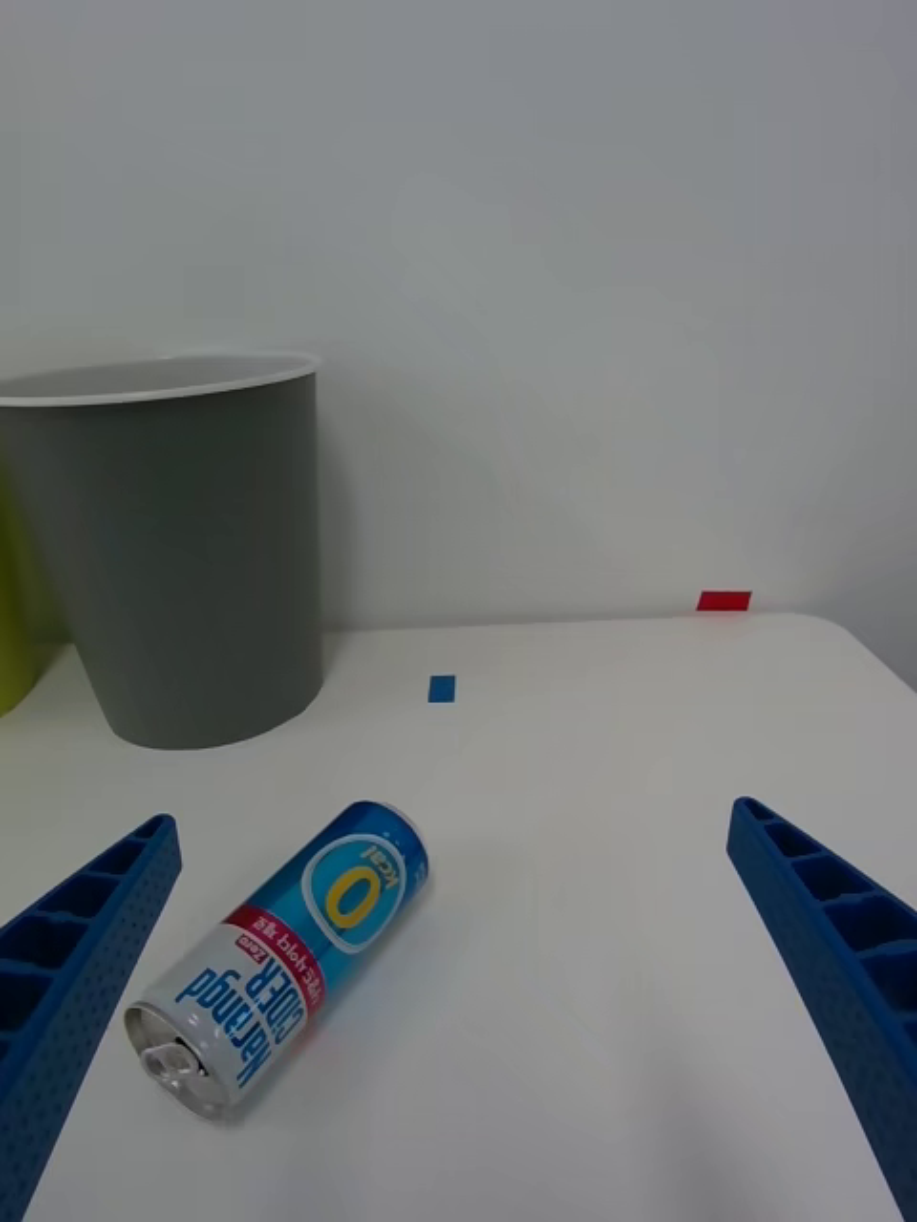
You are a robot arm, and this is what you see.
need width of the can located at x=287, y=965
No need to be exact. Around 5 cm.
